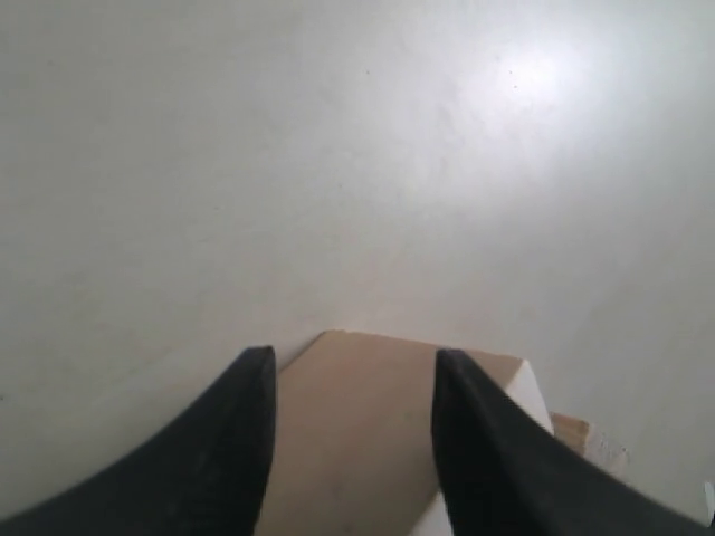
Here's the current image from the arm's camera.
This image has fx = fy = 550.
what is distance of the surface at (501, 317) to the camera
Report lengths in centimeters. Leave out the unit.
27.2
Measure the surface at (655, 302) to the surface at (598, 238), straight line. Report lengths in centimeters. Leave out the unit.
10.1
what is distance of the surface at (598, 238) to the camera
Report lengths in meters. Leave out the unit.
0.345
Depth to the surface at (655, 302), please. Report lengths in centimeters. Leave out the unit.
40.6
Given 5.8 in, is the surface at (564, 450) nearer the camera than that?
Yes.
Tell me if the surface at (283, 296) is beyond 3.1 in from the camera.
Yes.
